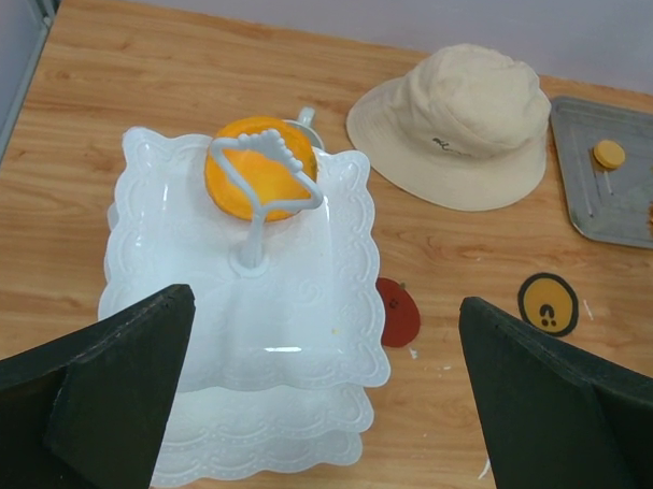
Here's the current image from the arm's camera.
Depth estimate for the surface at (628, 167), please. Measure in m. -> From the lens, the surface at (628, 167) is about 0.716 metres away.
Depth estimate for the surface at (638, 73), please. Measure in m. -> From the lens, the surface at (638, 73) is about 0.760 metres away.
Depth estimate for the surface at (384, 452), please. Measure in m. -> From the lens, the surface at (384, 452) is about 0.474 metres away.
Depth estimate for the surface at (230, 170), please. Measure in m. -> From the lens, the surface at (230, 170) is about 0.188 metres away.
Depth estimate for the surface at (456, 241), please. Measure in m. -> From the lens, the surface at (456, 241) is about 0.599 metres away.
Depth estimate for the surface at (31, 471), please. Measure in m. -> From the lens, the surface at (31, 471) is about 0.070 metres away.
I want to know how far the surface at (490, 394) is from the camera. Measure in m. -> Measured from the camera, the surface at (490, 394) is 0.119 metres away.
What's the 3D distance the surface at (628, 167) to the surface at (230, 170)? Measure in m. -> The actual distance between the surface at (628, 167) and the surface at (230, 170) is close to 0.740 metres.
